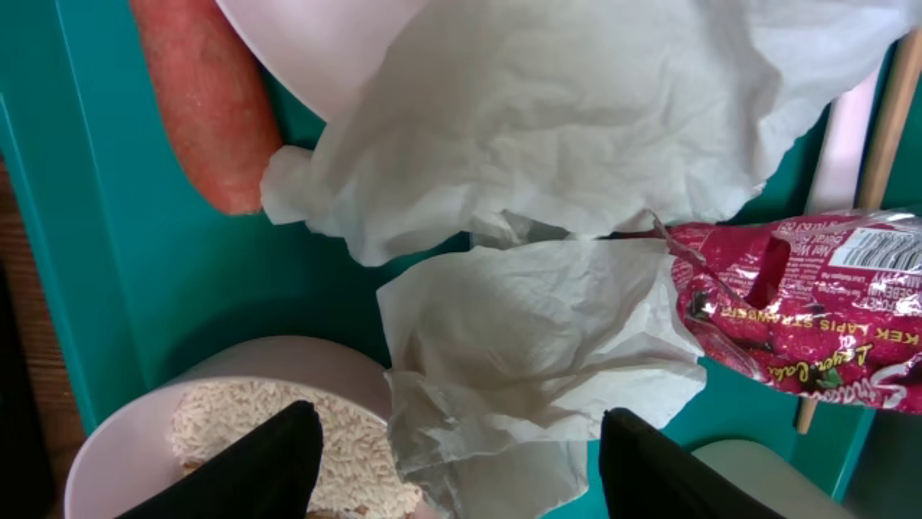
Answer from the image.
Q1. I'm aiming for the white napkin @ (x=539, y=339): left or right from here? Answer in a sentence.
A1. Pretty sure it's right.

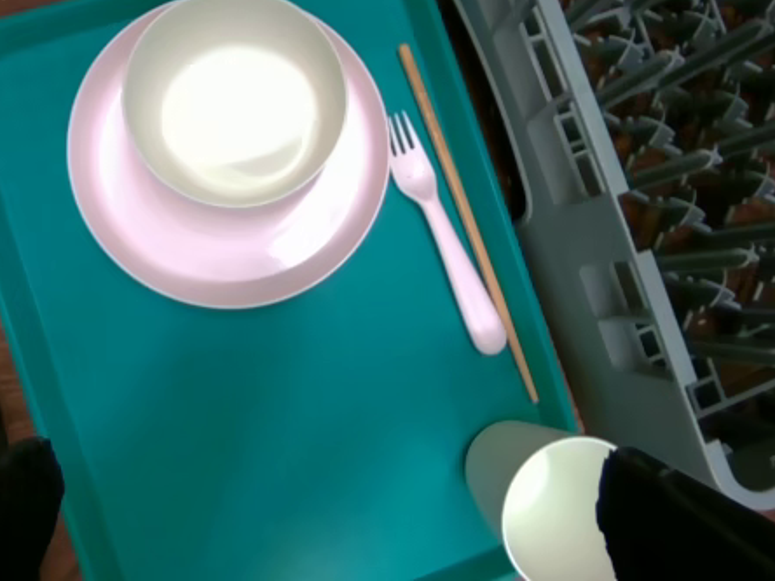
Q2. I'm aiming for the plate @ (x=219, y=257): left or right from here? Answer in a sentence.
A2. Pretty sure it's left.

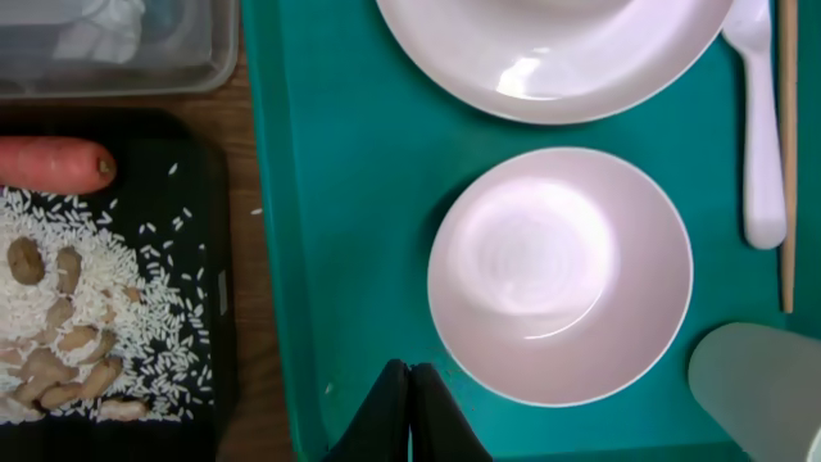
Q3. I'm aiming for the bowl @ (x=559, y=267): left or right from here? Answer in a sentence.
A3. Pretty sure it's right.

